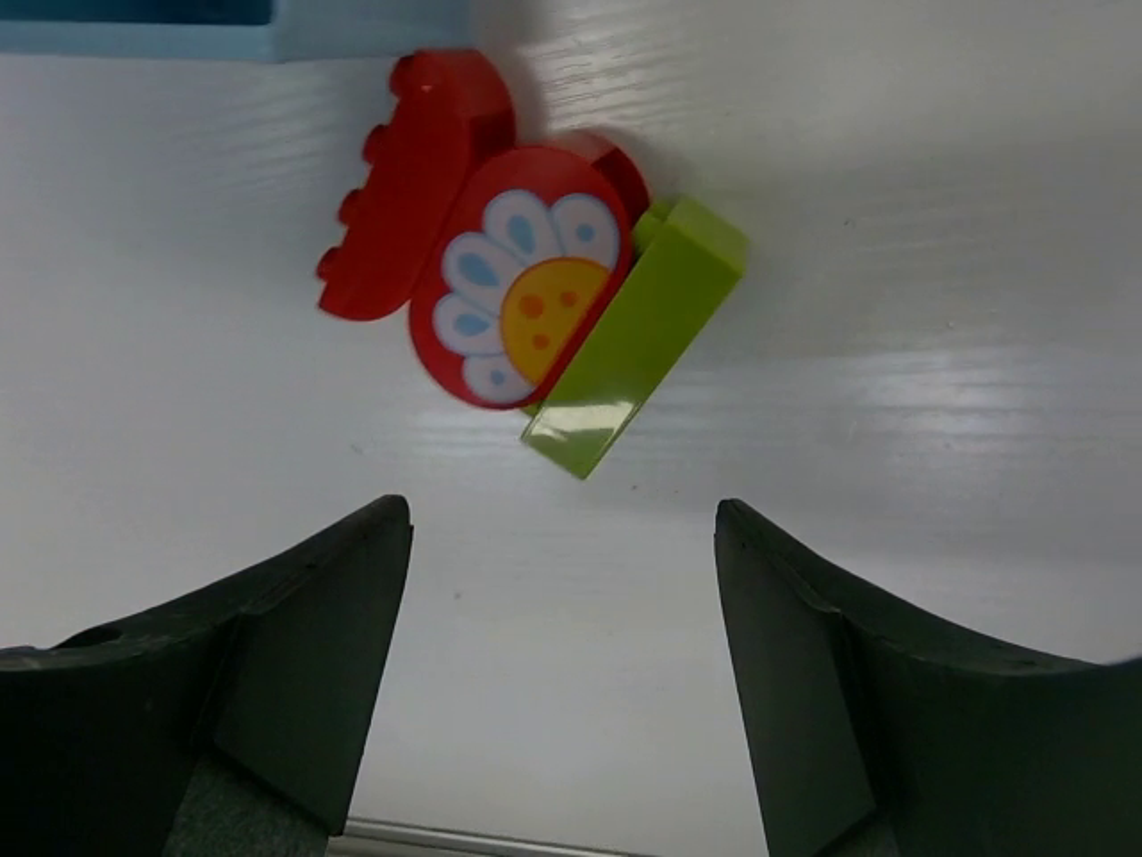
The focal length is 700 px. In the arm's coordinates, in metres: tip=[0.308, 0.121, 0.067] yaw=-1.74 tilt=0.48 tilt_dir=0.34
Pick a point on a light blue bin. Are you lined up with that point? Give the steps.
Light blue bin: pixel (268, 31)
Going straight down, the gripper lands at: (585, 465)
Error right in the picture ≈ -0.032 m
Error up in the picture ≈ 0.089 m
Picture right, in the arm's axes = (cos(yaw), sin(yaw)) = (cos(-1.74), sin(-1.74)) = (-0.168, -0.986)
Picture up, in the arm's axes = (-sin(yaw), cos(yaw)) = (0.986, -0.168)
Move = error right · picture right + error up · picture up = -0.032 · (-0.168, -0.986) + 0.089 · (0.986, -0.168) = (0.093, 0.017) m
Goal = tip + move = (0.308, 0.121) + (0.093, 0.017) = (0.401, 0.138) m
Distance to move = √(0.093² + 0.017²) = 0.095 m
Lined up (within 0.02 m)? 0.095 ≥ 0.02, so no
